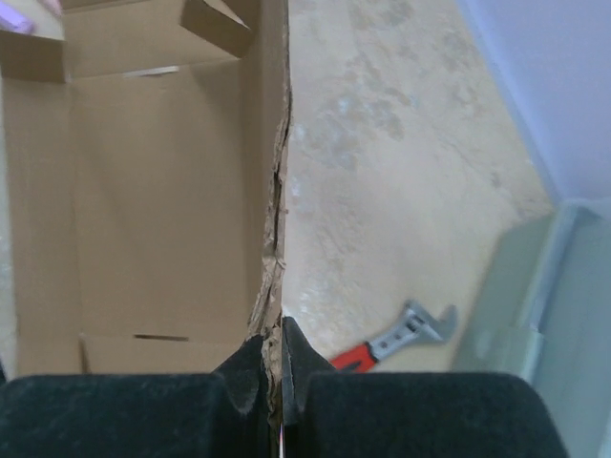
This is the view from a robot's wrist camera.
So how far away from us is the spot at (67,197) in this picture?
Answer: About 43.4 cm.
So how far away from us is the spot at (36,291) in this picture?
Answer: About 41.3 cm.
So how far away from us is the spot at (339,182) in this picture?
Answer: About 52.4 cm.
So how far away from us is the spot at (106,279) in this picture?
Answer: About 43.1 cm.
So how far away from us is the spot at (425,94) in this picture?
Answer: About 58.4 cm.
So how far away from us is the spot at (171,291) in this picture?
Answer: About 41.3 cm.
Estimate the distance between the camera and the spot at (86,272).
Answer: About 43.4 cm.
